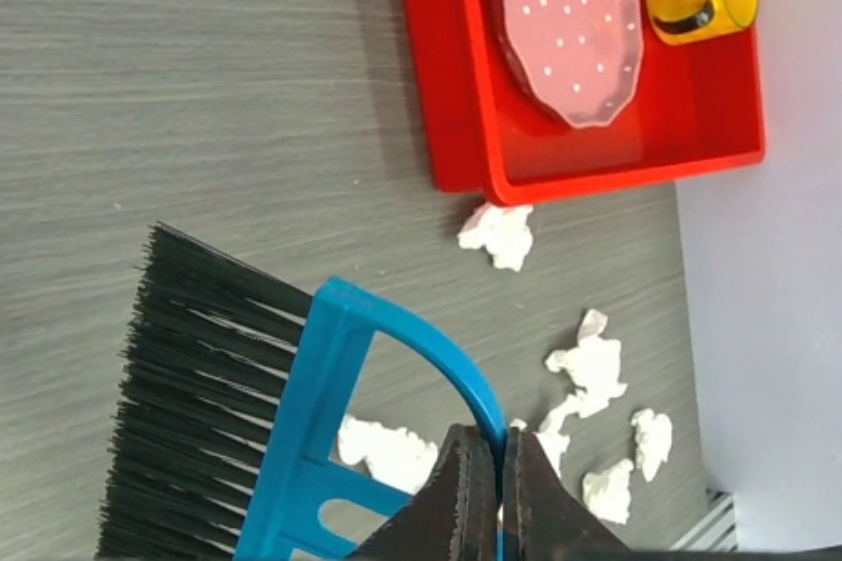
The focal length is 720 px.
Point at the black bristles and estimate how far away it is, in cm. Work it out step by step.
Location: (204, 391)
Opposite edges: (120, 387), (273, 422)
Apparent size = sqrt((273 - 120)^2 + (422 - 387)^2) = 157 px
Real size ≈ 3.2 cm
Distance from the camera = focal length * real size / apparent size = 720 * 3.2 / 157 = 14.7 cm
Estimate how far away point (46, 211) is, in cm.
34.8
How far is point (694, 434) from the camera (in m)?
0.84
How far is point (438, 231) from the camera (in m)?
0.54
